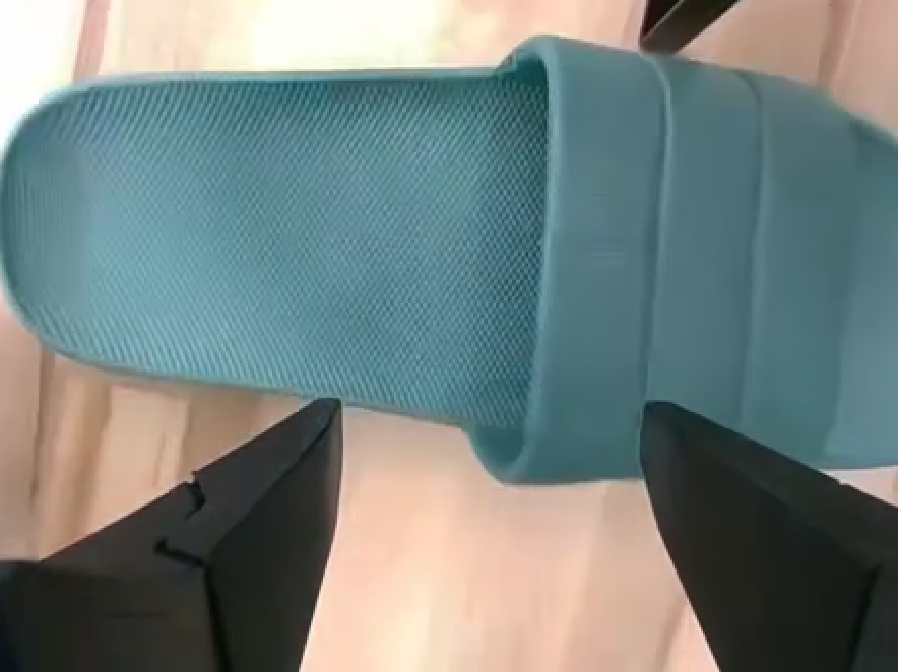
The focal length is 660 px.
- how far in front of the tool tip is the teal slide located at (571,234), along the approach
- 3.8 centimeters
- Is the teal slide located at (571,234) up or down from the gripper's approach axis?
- up
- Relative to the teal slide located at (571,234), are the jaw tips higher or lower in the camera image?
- lower
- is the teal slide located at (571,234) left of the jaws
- no
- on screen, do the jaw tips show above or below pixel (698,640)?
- above
